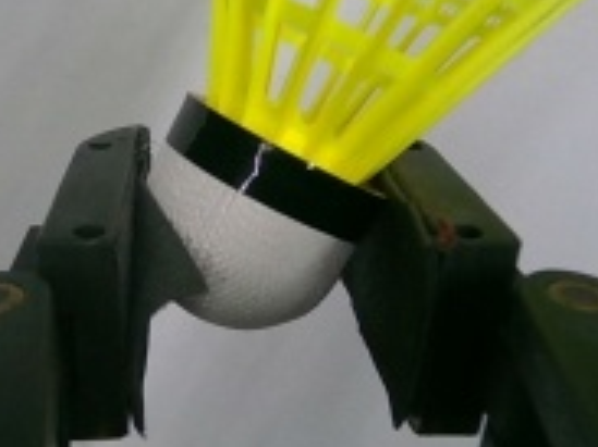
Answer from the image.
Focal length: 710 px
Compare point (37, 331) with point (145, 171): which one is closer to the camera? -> Point (37, 331).
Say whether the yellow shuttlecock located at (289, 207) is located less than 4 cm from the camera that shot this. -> No.
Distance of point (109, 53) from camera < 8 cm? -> No.
